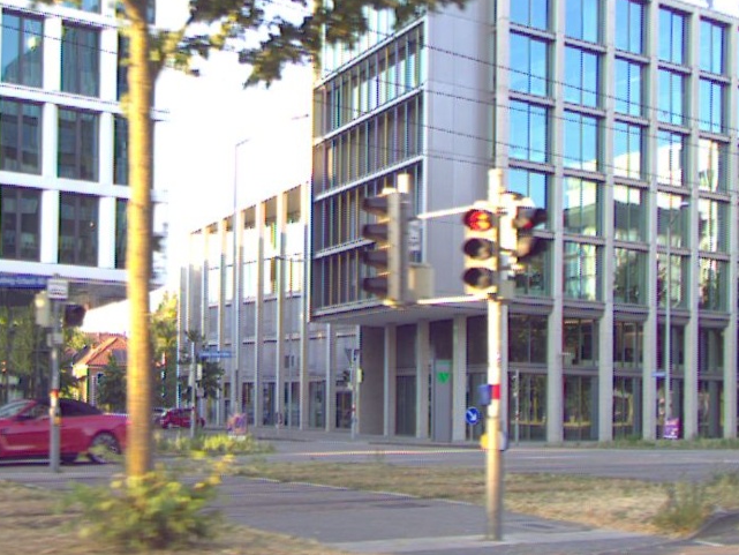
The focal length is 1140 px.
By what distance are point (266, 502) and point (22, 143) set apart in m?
35.4

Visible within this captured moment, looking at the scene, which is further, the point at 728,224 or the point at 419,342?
the point at 728,224

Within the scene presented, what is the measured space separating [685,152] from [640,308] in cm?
981

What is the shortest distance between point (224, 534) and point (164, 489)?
72 centimetres

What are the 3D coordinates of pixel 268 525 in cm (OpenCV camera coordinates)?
(-96, 225, 1067)

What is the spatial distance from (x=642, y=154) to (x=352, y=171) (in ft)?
54.9

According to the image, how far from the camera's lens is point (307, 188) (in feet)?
239

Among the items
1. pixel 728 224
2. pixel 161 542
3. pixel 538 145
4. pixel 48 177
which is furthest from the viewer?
pixel 728 224

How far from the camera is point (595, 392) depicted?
66670mm

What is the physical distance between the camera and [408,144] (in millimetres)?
61794

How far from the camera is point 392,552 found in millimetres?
9061

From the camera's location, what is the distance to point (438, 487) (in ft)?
49.8

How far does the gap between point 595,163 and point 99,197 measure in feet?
104

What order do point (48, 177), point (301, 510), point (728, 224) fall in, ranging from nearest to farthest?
point (301, 510), point (48, 177), point (728, 224)

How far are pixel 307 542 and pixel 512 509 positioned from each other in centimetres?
454

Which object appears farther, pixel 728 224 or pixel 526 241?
pixel 728 224

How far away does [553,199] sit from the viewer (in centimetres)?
6505

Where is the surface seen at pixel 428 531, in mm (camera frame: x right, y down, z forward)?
(534, 2311, 10910)

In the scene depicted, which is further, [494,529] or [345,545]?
[494,529]

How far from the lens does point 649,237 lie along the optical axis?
70.1 m

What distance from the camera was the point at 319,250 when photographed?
72.7 meters

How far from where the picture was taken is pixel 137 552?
8.13 m

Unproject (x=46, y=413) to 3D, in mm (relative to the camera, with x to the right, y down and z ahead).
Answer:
(-6732, 2704, 22948)
